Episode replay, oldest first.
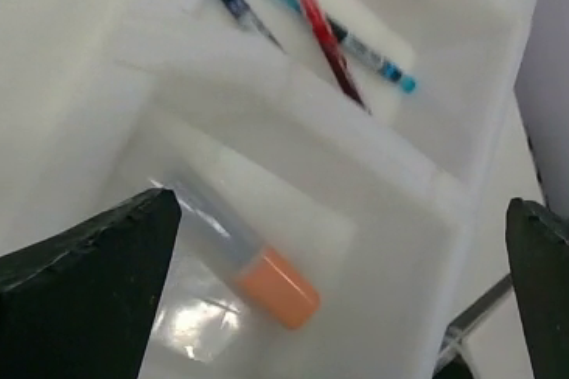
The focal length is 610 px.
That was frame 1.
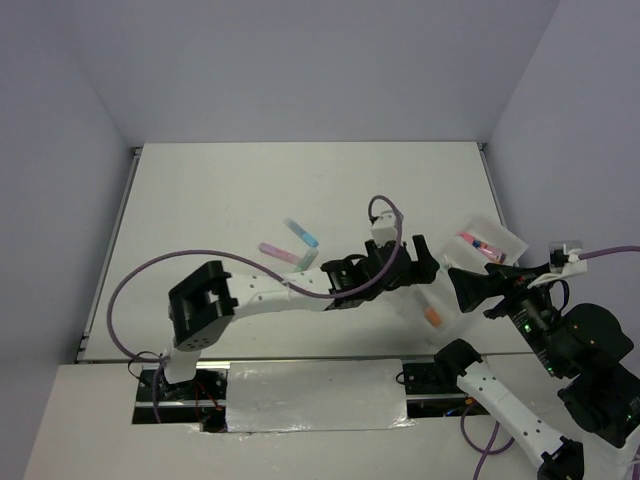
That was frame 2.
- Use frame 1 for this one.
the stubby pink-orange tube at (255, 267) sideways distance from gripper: left: 4.6 centimetres
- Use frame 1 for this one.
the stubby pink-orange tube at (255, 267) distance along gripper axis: 5.8 centimetres
